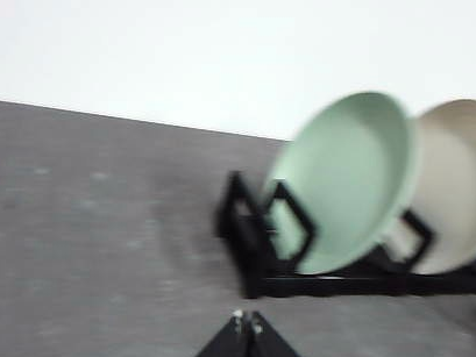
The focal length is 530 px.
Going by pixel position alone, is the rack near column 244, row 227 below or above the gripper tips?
above

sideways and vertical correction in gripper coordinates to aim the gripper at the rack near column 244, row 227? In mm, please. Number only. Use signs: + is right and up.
-2, -119

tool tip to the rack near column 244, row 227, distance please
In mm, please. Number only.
400

